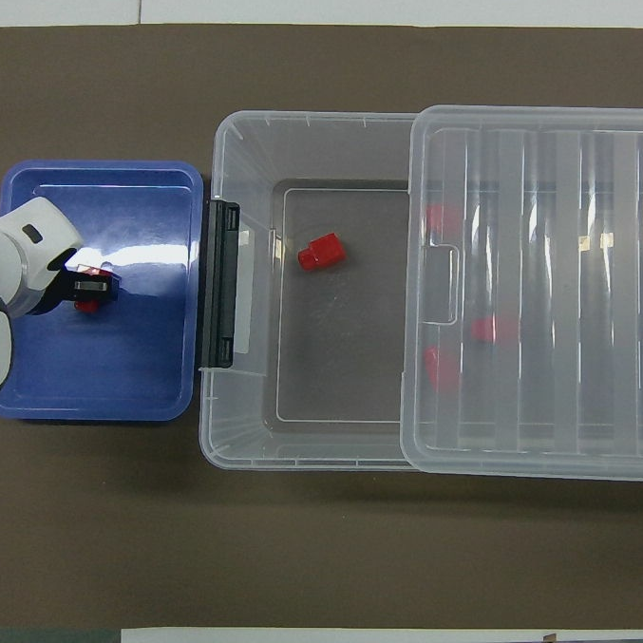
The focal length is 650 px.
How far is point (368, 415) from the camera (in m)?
0.84
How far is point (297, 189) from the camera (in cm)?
87.6
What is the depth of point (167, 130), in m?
0.89
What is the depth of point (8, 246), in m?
0.61
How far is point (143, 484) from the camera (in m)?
0.83
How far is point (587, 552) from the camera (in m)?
0.82
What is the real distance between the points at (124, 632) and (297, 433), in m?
0.32
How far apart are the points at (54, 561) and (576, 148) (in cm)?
80.2
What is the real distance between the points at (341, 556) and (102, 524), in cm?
30.3
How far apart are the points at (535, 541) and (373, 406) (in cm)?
26.5
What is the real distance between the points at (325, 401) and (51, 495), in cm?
36.1
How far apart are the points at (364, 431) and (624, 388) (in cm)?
33.6
